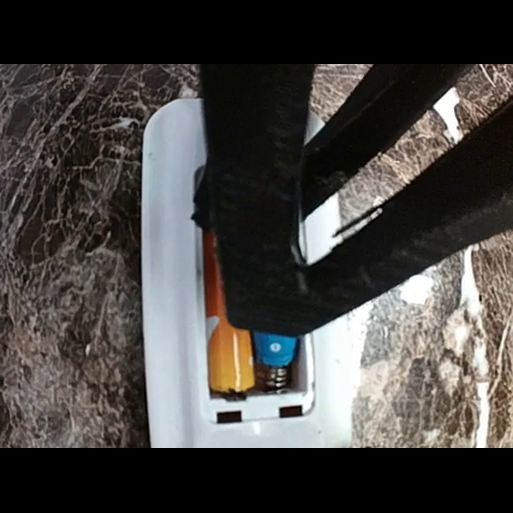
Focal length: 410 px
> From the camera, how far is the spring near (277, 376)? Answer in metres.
0.09 m
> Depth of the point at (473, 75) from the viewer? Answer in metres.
0.14 m
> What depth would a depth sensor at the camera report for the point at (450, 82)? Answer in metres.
0.07 m
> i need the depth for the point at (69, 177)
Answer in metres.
0.11 m
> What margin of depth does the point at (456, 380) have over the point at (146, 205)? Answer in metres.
0.02 m
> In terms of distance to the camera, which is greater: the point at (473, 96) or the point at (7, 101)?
the point at (473, 96)
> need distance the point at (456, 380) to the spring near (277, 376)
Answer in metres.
0.07 m
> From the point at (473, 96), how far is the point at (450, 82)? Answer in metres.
0.09 m
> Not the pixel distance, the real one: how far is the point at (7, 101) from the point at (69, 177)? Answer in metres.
0.04 m
